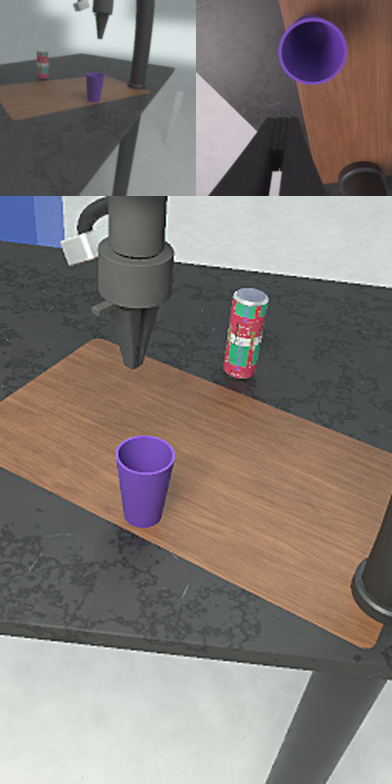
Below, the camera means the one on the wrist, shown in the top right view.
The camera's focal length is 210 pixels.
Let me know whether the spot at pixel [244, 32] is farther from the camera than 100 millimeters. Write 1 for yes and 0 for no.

1

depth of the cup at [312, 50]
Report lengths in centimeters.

I'd say 28.9 centimeters.

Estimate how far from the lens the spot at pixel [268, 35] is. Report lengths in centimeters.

29.7 centimeters or so.

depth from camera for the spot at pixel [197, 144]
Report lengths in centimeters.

Maybe 162.2 centimeters.

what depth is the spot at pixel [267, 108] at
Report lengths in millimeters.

Depth: 356 millimeters.

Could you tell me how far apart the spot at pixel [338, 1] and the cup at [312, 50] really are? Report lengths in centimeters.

Close to 7.1 centimeters.

